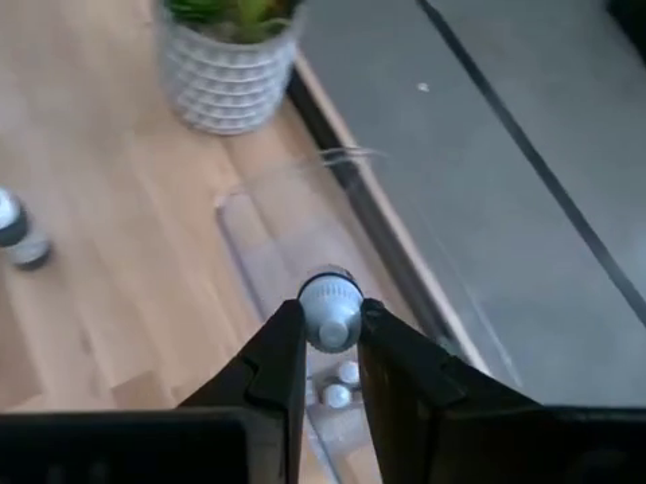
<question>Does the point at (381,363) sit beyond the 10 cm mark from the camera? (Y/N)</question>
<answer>N</answer>
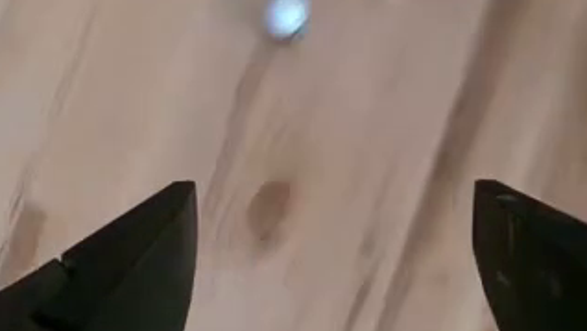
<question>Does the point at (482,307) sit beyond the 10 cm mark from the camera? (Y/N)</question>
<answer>Y</answer>
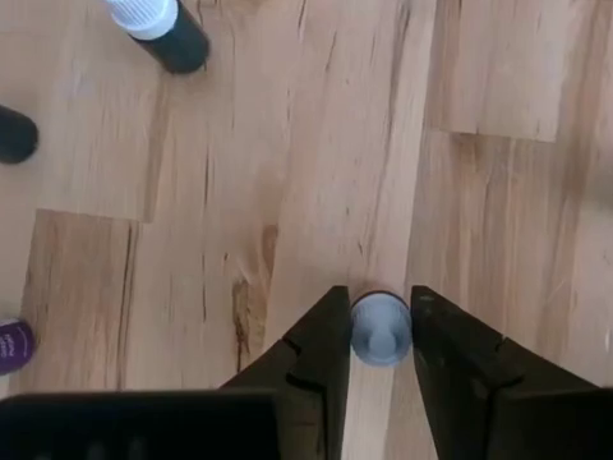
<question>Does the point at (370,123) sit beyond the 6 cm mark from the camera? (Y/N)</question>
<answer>Y</answer>
